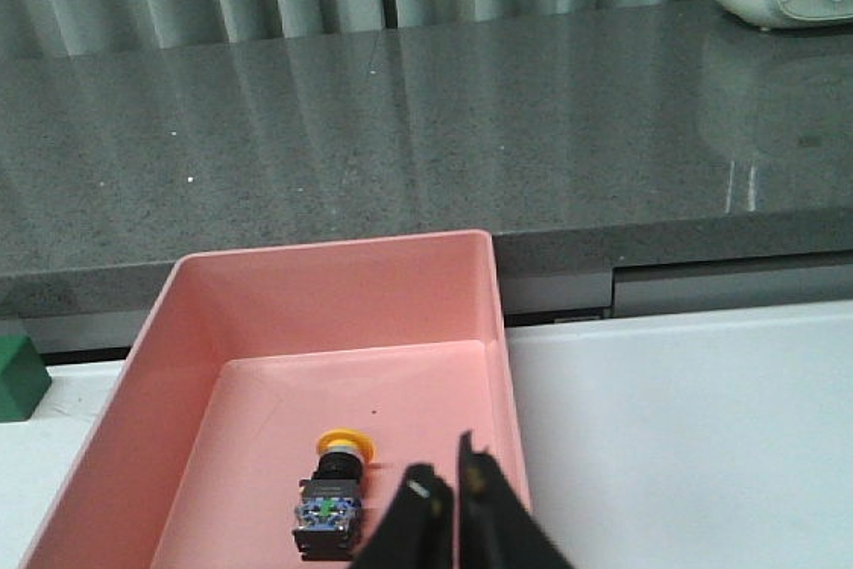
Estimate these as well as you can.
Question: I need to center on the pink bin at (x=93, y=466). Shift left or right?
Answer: left

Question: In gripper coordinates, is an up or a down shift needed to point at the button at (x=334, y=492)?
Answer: down

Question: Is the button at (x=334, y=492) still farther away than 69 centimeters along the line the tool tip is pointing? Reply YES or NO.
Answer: NO

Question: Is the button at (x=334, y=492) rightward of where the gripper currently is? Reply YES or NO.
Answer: NO

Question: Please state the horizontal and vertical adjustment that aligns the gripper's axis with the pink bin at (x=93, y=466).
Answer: 19.3 centimeters to the left, 15.2 centimeters down

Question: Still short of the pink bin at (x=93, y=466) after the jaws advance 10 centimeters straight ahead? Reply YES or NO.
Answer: YES

